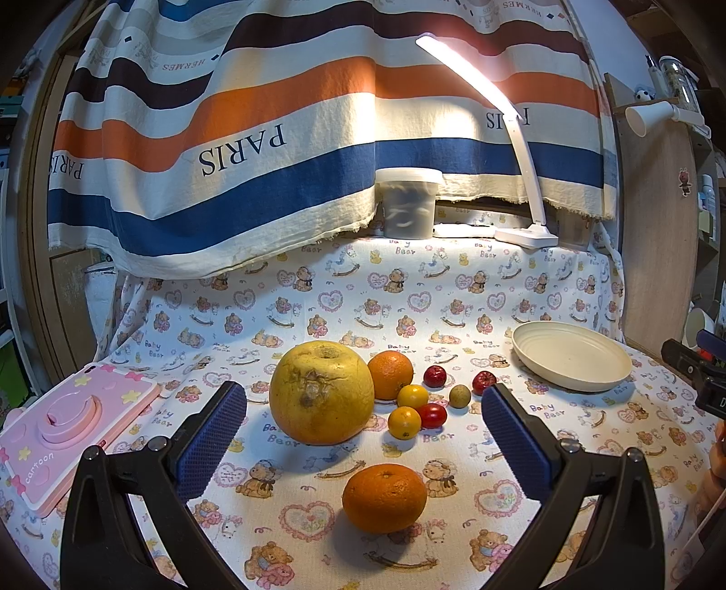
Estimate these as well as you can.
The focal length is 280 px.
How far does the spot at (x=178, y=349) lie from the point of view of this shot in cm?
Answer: Close to 37.0 centimeters.
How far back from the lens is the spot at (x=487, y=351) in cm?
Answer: I'd estimate 36.7 centimeters.
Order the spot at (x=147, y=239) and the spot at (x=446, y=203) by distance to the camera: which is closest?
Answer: The spot at (x=147, y=239) is closer to the camera.
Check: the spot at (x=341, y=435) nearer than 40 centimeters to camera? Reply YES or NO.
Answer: YES.
